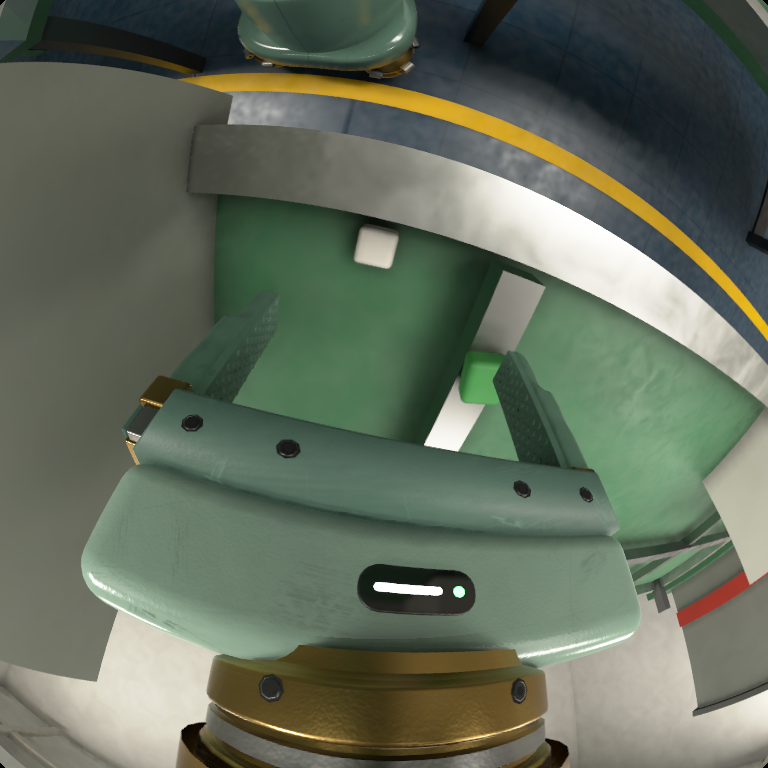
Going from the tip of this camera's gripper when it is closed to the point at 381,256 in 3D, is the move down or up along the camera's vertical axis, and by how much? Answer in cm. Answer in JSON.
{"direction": "up", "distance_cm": 7.5}

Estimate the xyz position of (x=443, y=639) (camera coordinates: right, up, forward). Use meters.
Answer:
(0.009, -0.037, 0.037)

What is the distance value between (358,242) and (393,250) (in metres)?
0.03

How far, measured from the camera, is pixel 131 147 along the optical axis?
102mm

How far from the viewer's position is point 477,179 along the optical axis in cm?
16.9

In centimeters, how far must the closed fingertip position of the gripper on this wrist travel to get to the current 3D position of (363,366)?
17.0

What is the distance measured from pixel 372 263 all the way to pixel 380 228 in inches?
1.10

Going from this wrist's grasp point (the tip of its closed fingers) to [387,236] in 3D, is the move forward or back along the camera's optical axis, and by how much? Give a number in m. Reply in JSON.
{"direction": "forward", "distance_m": 0.072}

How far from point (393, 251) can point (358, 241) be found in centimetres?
2.7

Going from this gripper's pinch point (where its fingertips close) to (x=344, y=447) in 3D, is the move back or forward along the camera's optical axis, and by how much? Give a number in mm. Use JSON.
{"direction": "back", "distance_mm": 88}

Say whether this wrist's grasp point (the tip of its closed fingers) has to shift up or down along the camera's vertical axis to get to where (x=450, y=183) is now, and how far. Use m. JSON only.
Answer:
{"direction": "up", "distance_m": 0.102}

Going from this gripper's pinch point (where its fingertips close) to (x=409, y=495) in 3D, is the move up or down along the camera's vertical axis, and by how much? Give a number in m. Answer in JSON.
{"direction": "down", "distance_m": 0.042}

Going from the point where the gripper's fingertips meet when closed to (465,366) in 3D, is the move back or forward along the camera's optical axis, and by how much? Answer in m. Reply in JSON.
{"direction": "forward", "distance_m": 0.091}

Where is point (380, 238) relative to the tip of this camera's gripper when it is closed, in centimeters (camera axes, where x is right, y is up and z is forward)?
(-0.7, 8.6, 7.3)

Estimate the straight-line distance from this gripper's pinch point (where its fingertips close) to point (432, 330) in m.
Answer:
0.15

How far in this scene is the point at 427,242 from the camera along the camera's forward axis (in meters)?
0.24

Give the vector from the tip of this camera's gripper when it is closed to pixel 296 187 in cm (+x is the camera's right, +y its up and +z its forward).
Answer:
(-6.0, 10.4, 2.5)

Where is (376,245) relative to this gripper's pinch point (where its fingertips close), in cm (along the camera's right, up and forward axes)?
(-1.0, 8.2, 7.7)

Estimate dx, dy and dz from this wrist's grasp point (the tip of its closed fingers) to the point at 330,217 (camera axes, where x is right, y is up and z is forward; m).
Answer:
(-0.047, 0.111, 0.082)

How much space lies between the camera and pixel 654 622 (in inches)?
100.40
